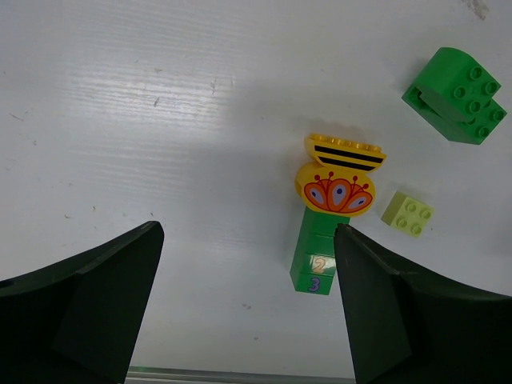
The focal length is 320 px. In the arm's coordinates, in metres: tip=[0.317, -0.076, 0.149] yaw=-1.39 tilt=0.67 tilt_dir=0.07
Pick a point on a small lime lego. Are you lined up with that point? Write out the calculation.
Small lime lego: at (408, 213)
Going straight down, the gripper lands at: (237, 180)
Offset right in the image ≈ 0.154 m
Offset up in the image ≈ -0.028 m
Image right, in the arm's axes = (cos(yaw), sin(yaw)) = (cos(-1.39), sin(-1.39)) = (0.180, -0.984)
Image up, in the arm's axes = (-sin(yaw), cos(yaw)) = (0.984, 0.180)
Move = offset right × image right + offset up × image up = 0.154 × (0.180, -0.984) + (-0.028) × (0.984, 0.180) = (0.000, -0.157) m
New position = tip + move = (0.317, -0.076) + (0.000, -0.157) = (0.317, -0.233) m
Distance to move = √(0.000² + (-0.157)²) = 0.157 m
Lined up (within 0.02 m)? 0.157 ≥ 0.02, so no
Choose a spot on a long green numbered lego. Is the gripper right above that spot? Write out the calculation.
Long green numbered lego: at (316, 259)
Going straight down, the gripper lands at: (237, 180)
Offset right in the image ≈ 0.068 m
Offset up in the image ≈ -0.066 m
Image right, in the arm's axes = (cos(yaw), sin(yaw)) = (cos(-1.39), sin(-1.39)) = (0.180, -0.984)
Image up, in the arm's axes = (-sin(yaw), cos(yaw)) = (0.984, 0.180)
Move = offset right × image right + offset up × image up = 0.068 × (0.180, -0.984) + (-0.066) × (0.984, 0.180) = (-0.053, -0.079) m
New position = tip + move = (0.317, -0.076) + (-0.053, -0.079) = (0.264, -0.155) m
Distance to move = √((-0.053)² + (-0.079)²) = 0.095 m
Lined up (within 0.02 m)? 0.095 ≥ 0.02, so no
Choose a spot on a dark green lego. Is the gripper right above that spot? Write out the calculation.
Dark green lego: at (456, 96)
Going straight down, the gripper lands at: (237, 180)
Offset right in the image ≈ 0.152 m
Offset up in the image ≈ 0.070 m
Image right, in the arm's axes = (cos(yaw), sin(yaw)) = (cos(-1.39), sin(-1.39)) = (0.180, -0.984)
Image up, in the arm's axes = (-sin(yaw), cos(yaw)) = (0.984, 0.180)
Move = offset right × image right + offset up × image up = 0.152 × (0.180, -0.984) + 0.070 × (0.984, 0.180) = (0.096, -0.137) m
New position = tip + move = (0.317, -0.076) + (0.096, -0.137) = (0.413, -0.213) m
Distance to move = √(0.096² + (-0.137)²) = 0.167 m
Lined up (within 0.02 m)? 0.167 ≥ 0.02, so no
